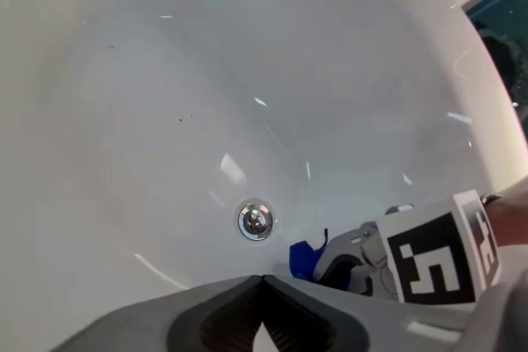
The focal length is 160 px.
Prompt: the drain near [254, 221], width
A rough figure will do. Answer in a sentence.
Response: I'd put it at 76 mm.

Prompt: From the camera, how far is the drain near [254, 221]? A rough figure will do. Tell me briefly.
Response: About 356 mm.

